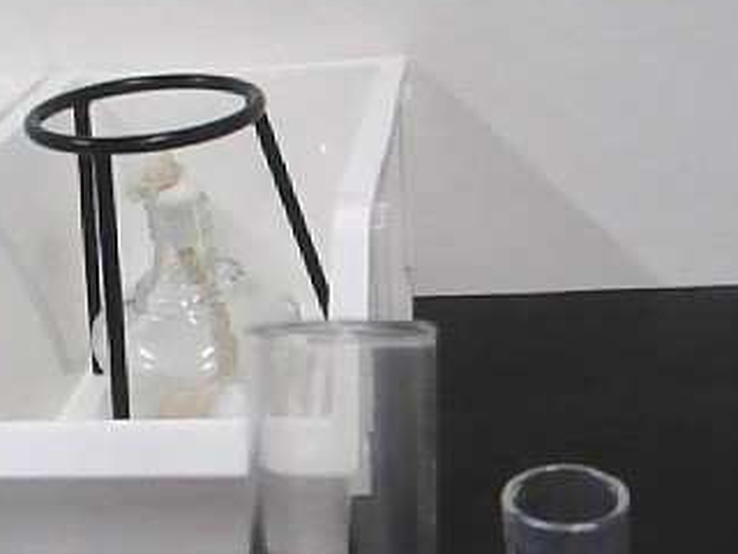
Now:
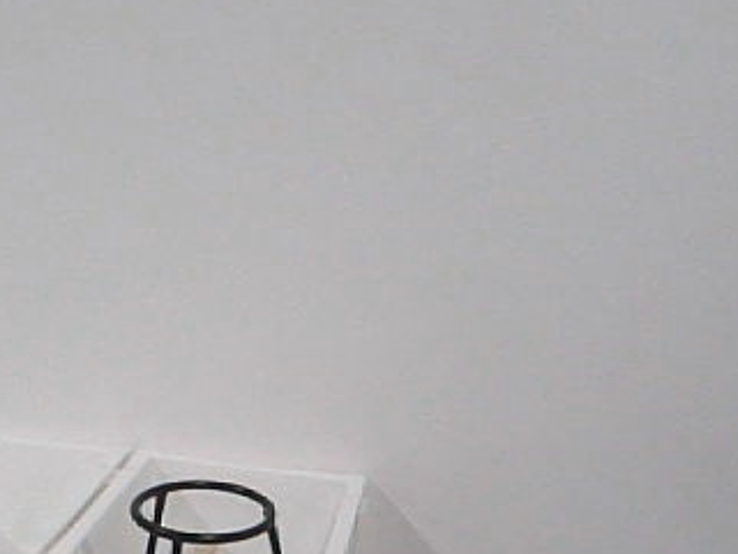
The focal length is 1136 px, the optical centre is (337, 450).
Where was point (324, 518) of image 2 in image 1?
[347, 116]
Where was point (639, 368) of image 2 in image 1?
out of view
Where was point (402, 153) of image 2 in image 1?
out of view
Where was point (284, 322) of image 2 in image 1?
out of view
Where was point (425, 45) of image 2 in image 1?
out of view
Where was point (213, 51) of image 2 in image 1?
out of view
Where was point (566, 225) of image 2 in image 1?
out of view
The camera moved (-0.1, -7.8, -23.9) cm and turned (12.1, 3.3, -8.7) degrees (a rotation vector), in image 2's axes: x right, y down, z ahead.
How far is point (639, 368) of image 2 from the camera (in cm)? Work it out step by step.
In image 1: out of view, so can't triangulate
Estimated depth: about 71.1 cm
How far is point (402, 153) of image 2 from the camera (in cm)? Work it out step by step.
In image 1: out of view, so can't triangulate
Estimated depth: about 68.5 cm
